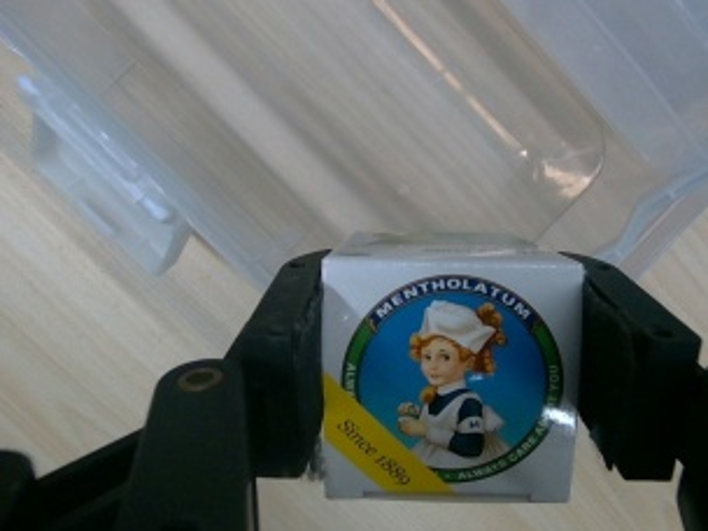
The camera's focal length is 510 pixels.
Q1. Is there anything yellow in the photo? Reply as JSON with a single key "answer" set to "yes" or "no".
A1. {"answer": "yes"}

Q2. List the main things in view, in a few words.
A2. Mentholatum box, clear plastic container, black gripper fingers, pale wood-look surface

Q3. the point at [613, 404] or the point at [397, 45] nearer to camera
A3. The point at [613, 404]

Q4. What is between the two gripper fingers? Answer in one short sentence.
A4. A small white Mentholatum box is between the gripper fingers.

